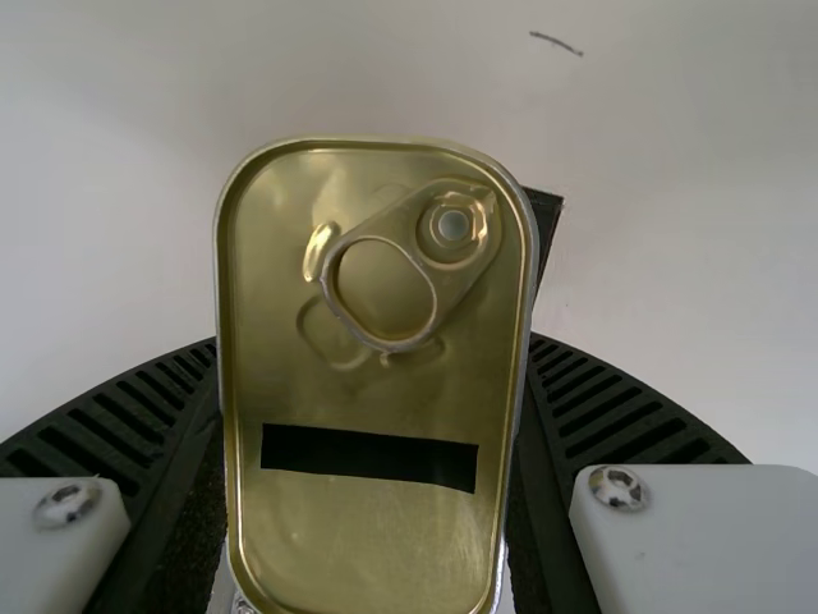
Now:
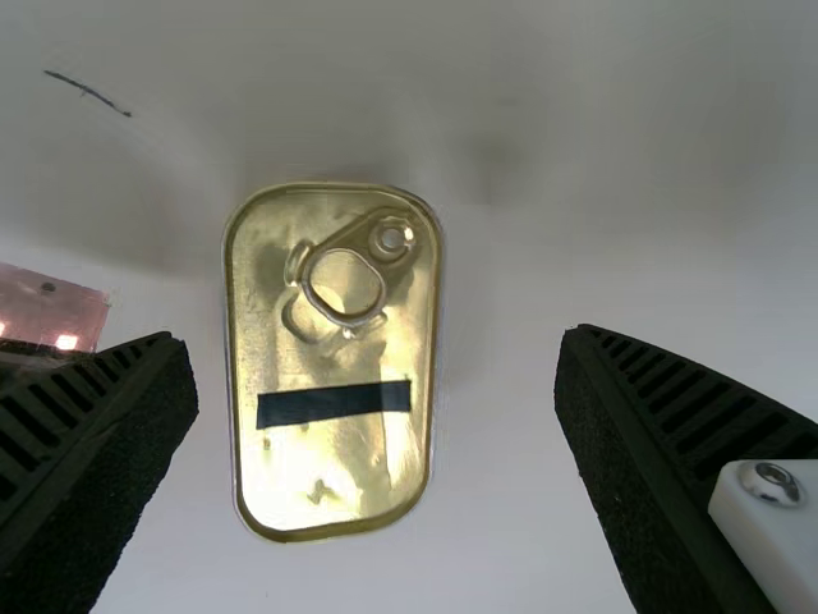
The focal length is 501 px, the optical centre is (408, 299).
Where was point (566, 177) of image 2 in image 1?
out of view
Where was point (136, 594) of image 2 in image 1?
hidden
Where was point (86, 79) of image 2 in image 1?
[558, 34]
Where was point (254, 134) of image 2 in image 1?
[674, 55]
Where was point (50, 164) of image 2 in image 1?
[532, 101]
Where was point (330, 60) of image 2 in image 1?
out of view
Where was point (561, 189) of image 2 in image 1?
out of view
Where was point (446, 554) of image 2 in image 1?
out of view
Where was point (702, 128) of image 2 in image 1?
out of view
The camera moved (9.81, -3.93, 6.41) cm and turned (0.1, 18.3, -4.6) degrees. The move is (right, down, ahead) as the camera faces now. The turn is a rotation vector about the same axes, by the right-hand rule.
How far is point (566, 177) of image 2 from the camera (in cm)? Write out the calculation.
Same point in image 1: out of view, so can't triangulate
Depth ≈ 20.4 cm
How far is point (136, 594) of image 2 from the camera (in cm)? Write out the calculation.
Same point in image 1: hidden, so can't triangulate
Depth ≈ 19.3 cm
